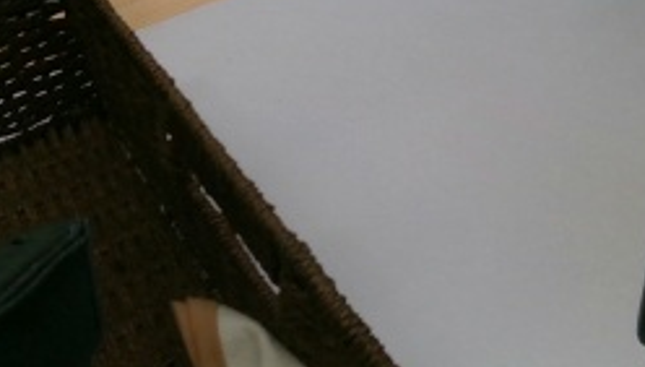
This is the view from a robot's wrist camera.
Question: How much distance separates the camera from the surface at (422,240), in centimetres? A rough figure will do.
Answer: 32 centimetres

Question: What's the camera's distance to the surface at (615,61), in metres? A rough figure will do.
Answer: 0.44 metres

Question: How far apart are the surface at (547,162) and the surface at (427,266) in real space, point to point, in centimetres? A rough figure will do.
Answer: 12 centimetres

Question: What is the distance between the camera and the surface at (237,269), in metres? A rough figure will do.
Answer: 0.23 metres

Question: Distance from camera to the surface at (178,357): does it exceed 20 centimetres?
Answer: yes

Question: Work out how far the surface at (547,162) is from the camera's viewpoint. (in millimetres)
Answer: 366 millimetres

